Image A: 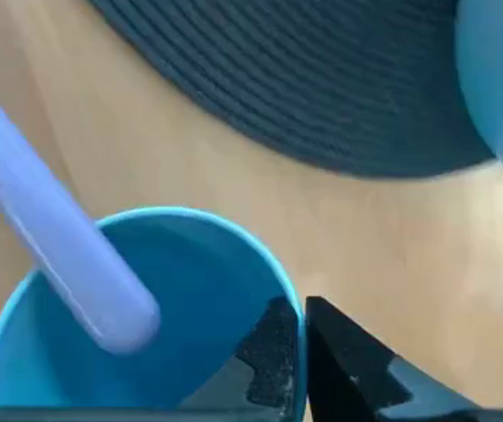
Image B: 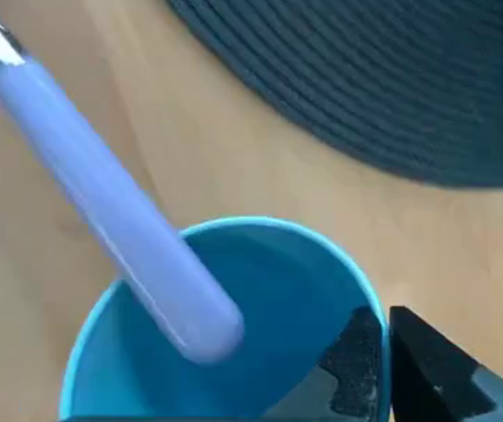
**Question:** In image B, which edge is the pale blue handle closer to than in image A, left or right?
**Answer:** right

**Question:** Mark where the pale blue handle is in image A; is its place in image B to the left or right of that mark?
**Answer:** right

